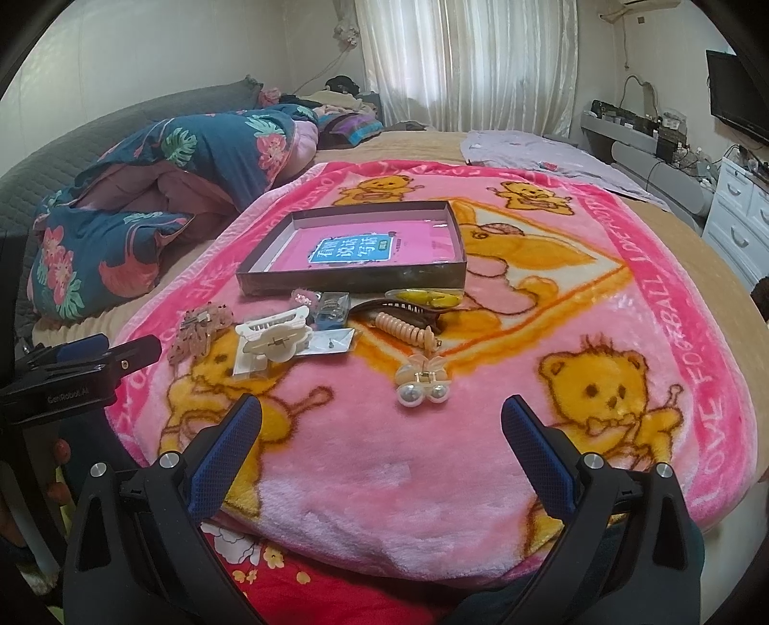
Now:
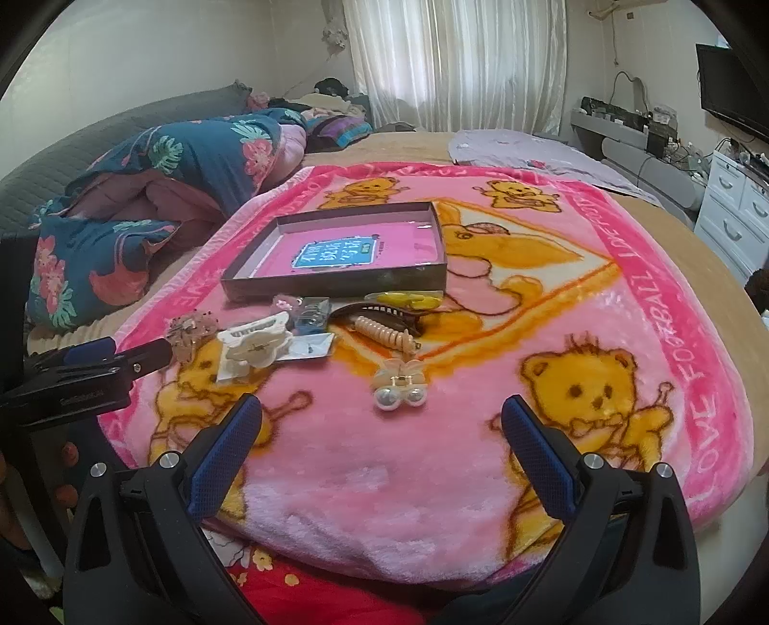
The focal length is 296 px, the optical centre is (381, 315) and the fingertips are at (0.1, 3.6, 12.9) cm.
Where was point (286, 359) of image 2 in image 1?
[306, 354]
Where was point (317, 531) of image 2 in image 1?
[335, 528]
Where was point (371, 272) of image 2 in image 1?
[390, 269]
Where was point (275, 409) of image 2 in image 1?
[295, 405]
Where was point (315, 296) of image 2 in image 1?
[334, 291]
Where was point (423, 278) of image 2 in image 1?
[442, 276]
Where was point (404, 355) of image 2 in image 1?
[426, 352]
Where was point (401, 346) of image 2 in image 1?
[422, 343]
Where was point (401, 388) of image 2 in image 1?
[424, 385]
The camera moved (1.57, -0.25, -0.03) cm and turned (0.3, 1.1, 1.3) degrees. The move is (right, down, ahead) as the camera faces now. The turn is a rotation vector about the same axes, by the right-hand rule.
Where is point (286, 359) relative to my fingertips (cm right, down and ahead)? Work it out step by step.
Same point in image 1: (306, 354)
Lens distortion: too large to triangulate
Estimated depth ≈ 27.3 cm
Right of the camera ≈ -9.2 cm
Down from the camera ≈ 4.2 cm
From the fingertips = (right, down, depth) − fingertips = (-9.2, 4.2, 27.3) − (0.1, 3.6, 12.9) = (-9.3, 0.6, 14.4) cm
Between the fingers? no
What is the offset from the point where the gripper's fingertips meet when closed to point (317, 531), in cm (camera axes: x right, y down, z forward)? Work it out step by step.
Same point in image 1: (335, 528)
Lens distortion: too large to triangulate
Estimated depth ≈ 18.7 cm
Right of the camera ≈ -5.1 cm
Down from the camera ≈ 17.3 cm
From the fingertips = (right, down, depth) − fingertips = (-5.1, 17.3, 18.7) − (0.1, 3.6, 12.9) = (-5.2, 13.7, 5.8) cm
Between the fingers? no
